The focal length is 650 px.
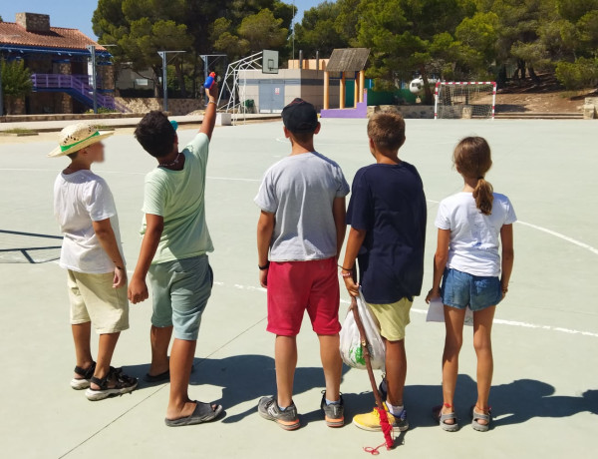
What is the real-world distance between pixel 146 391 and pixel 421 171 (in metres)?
10.2

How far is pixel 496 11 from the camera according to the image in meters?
49.3

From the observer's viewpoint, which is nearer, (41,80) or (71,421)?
(71,421)

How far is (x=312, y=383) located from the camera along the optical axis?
3945mm

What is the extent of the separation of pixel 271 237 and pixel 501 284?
122 centimetres

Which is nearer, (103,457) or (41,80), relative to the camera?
(103,457)

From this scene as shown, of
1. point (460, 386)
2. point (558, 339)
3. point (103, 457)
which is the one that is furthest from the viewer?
point (558, 339)

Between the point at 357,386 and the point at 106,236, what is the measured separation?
1.70 m

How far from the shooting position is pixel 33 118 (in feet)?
124

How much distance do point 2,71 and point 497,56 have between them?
35116 millimetres

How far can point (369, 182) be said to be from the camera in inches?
124

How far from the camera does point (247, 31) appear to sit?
52.3 metres

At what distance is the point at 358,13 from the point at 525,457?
2025 inches

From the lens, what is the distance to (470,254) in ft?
10.8

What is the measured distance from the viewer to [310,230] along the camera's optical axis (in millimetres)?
3260

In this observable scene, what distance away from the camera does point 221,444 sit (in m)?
3.24

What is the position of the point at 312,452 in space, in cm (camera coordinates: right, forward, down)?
(7, 317, 108)

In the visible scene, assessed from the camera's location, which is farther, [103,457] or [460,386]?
[460,386]

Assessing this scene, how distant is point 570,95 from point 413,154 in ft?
110

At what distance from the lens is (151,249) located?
131 inches

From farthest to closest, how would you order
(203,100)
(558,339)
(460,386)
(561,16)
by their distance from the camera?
(203,100) > (561,16) > (558,339) > (460,386)

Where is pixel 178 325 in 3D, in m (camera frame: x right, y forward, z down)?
(-0.63, 3.44, 0.51)

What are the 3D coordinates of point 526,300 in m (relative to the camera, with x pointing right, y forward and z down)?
(1.91, 5.46, 0.60)
